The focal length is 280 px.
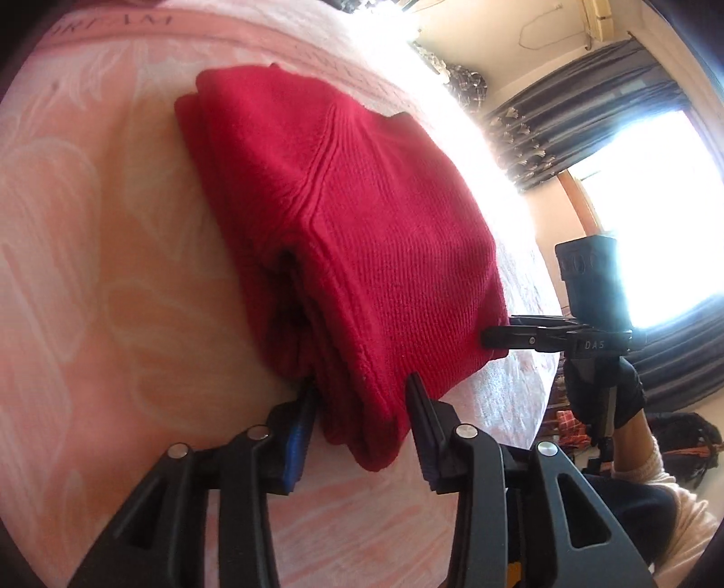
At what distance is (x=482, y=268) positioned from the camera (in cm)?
19.2

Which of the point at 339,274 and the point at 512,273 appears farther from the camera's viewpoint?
the point at 512,273

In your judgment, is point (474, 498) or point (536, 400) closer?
point (474, 498)

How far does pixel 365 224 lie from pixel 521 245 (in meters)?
0.579

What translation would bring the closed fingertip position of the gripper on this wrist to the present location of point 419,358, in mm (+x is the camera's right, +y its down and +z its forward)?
(30, -9, 8)

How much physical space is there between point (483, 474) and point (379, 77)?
0.582 m

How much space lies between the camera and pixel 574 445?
1.124 metres

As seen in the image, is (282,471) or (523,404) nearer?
(282,471)

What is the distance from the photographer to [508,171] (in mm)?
2051

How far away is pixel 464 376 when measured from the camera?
17.4cm

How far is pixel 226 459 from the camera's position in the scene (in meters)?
0.062

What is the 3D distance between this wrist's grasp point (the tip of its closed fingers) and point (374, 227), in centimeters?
7.5

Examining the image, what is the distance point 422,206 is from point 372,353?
0.398 ft

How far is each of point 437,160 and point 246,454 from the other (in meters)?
0.248

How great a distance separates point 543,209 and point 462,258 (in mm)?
2535

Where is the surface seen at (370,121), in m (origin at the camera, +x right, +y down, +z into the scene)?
(0.008, -0.158, 0.198)

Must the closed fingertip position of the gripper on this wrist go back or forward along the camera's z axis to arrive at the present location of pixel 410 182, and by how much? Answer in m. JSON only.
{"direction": "forward", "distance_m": 0.051}

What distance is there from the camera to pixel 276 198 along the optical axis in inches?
3.52

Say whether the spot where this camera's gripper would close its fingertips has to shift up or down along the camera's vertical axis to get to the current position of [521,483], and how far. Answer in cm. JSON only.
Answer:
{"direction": "down", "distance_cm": 1.7}

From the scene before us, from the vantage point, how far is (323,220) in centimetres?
10.0

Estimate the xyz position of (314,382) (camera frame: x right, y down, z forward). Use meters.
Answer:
(-0.019, 0.030, 0.109)

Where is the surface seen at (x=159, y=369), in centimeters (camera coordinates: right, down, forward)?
(-7.9, 2.4, 8.6)

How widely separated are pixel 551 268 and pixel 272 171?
2.644 m

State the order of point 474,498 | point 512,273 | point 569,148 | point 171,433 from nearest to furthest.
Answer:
point 474,498 < point 171,433 < point 512,273 < point 569,148

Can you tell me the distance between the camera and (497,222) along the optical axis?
47.3 cm

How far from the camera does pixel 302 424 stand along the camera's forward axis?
86mm

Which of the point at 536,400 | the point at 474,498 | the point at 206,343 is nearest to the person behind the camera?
the point at 474,498
